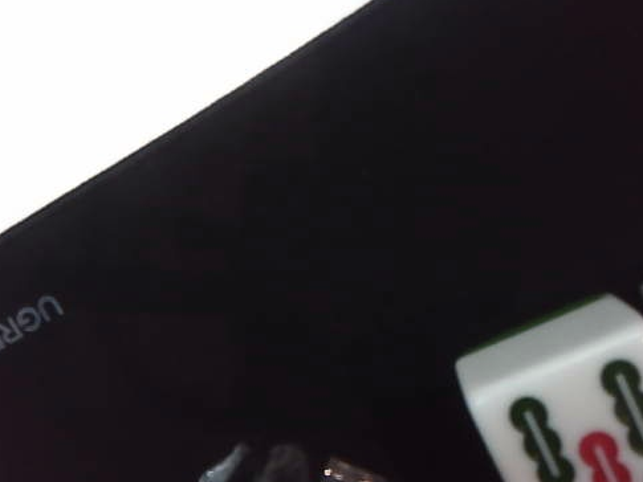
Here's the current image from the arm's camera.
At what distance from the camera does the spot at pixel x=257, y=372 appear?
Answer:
0.150 m
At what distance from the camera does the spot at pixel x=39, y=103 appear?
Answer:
0.148 m
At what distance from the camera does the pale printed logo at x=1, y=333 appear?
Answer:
0.156 m
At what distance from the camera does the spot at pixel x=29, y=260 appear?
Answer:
0.152 m
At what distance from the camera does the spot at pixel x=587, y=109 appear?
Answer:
0.133 m
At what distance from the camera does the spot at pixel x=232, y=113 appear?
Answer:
0.141 m
